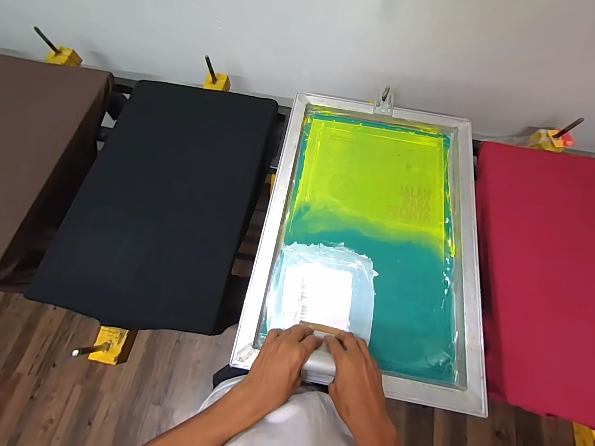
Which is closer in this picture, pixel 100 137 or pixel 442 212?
pixel 442 212

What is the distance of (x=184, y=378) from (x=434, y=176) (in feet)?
4.459

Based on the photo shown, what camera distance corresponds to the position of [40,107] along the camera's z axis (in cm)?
81.6

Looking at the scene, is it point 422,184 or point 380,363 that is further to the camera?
point 422,184

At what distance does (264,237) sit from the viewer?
54.1 centimetres

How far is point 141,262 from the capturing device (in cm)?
54.6

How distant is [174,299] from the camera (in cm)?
57.4

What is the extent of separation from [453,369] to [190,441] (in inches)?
18.61

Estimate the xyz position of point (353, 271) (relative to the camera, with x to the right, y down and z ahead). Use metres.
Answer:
(0.123, 0.105, 0.545)

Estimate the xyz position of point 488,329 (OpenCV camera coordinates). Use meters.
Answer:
(0.404, 0.227, 0.532)

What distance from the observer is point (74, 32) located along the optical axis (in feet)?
2.880

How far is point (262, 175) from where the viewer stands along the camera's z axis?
0.687 m

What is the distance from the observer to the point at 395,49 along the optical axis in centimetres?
77.1

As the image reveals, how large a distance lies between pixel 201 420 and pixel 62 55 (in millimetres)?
1097

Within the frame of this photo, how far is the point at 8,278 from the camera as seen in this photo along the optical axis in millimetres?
556

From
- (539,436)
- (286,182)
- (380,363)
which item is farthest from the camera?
(539,436)

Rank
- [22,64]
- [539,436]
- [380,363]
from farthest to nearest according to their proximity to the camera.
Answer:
[539,436] → [22,64] → [380,363]

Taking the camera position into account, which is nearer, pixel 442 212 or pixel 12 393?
pixel 442 212

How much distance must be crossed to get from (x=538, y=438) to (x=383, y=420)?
148.6 centimetres

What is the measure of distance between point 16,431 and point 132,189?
1441 millimetres

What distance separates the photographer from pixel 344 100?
0.685 metres

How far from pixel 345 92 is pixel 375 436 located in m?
0.864

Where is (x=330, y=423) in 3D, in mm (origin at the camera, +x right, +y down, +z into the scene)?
(44, 270, 338)
